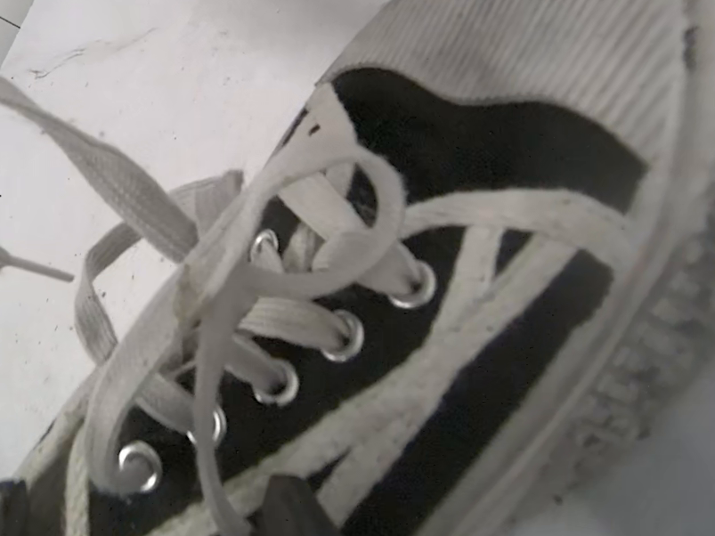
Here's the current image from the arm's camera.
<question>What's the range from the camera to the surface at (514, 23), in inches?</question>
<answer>5.1</answer>
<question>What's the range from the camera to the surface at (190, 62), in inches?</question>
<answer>10.9</answer>
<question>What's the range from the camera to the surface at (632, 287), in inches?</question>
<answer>4.3</answer>
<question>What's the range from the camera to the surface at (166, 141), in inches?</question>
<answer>10.7</answer>
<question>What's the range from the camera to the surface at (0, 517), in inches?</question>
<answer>3.0</answer>
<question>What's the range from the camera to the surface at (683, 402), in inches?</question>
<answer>5.4</answer>
